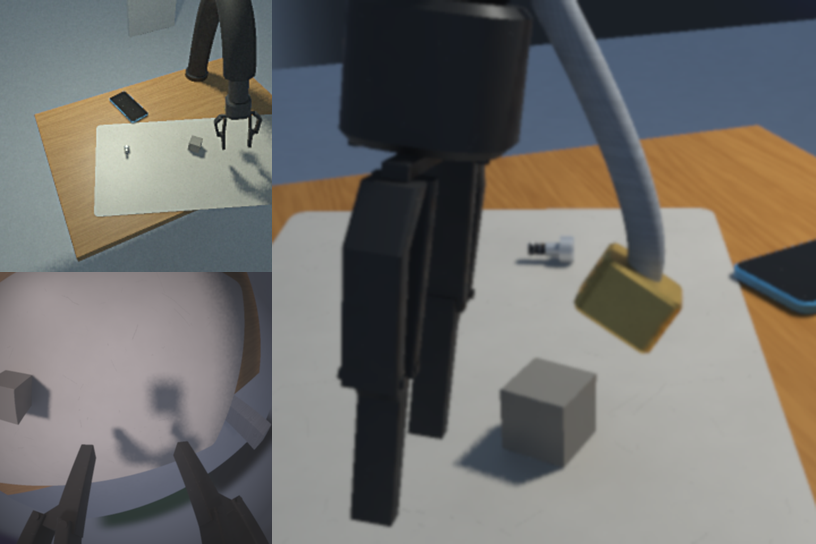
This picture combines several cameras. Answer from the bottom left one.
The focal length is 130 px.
Operator: Out of the spot at pixel (171, 407) and the block at (9, 395), which one is the farther away? Answer in JSON.
Robot: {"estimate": "spot at pixel (171, 407)"}
Operator: Is the distance from the camera to the spot at pixel (51, 297) greater than the distance to the spot at pixel (46, 482)? Answer in JSON.
Robot: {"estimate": false}
Operator: how far away is the spot at pixel (17, 389) from the camera in this shot
(Unit: centimeters) Answer in JSON.
Robot: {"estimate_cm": 6.9}
